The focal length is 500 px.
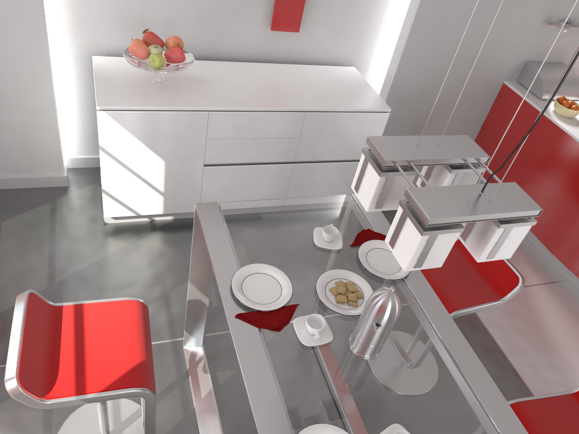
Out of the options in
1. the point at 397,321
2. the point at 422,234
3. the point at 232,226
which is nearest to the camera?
the point at 422,234

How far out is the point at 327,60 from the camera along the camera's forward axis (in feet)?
12.0

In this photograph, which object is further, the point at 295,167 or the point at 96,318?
the point at 295,167

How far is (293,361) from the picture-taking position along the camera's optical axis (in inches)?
60.8

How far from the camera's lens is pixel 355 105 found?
3.21 meters

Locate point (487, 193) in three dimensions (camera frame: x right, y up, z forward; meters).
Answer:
(0.44, 0.05, 1.11)

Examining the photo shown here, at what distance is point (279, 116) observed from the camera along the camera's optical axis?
3.04 meters

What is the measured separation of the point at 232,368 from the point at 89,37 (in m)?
2.14

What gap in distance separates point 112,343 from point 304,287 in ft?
2.31

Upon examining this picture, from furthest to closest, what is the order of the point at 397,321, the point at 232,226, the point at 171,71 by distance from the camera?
the point at 171,71 → the point at 232,226 → the point at 397,321

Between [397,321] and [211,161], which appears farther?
[211,161]

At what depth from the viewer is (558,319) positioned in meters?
3.35

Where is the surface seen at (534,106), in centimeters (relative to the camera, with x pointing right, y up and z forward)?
(186, 84, 381)

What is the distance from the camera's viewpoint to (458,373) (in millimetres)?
1629

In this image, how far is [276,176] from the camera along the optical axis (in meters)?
3.36

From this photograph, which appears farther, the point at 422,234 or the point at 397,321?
the point at 397,321

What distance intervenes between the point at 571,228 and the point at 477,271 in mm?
1600

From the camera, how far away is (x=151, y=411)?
1.77 meters

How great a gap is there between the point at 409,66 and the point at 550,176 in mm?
1321

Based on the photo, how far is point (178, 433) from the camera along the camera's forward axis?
2.31 meters

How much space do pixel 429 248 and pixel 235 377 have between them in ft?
5.89

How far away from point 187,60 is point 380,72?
1632 mm

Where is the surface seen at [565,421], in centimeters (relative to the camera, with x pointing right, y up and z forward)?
(103, -77, 187)
